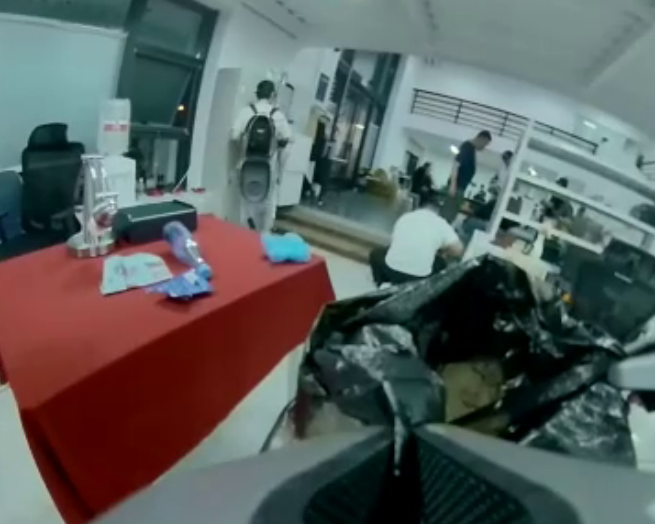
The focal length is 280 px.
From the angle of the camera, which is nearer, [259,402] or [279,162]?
[259,402]

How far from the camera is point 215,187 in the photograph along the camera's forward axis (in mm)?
3285

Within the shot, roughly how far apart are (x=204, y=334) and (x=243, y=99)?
315.5cm

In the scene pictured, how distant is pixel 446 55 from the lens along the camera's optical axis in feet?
9.334

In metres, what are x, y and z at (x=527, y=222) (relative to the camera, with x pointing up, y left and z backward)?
(0.443, -1.937, -2.266)

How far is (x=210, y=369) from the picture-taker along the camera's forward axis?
22.22 inches

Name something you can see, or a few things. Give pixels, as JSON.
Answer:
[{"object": "crumpled bag", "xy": [443, 352]}]

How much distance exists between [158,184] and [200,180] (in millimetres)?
499

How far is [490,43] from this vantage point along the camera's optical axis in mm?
2531

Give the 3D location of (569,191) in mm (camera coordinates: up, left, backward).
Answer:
(801, -2375, -2091)

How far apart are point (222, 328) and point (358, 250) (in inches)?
113.94

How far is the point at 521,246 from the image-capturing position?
85.04 inches

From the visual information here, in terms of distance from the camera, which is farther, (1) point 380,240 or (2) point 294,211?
(2) point 294,211

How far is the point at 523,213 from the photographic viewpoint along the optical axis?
97.25 inches

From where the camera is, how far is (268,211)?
319.6 cm

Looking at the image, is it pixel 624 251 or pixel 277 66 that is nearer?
pixel 624 251

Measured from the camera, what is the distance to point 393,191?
20.808ft

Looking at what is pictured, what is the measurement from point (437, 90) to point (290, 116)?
3587mm
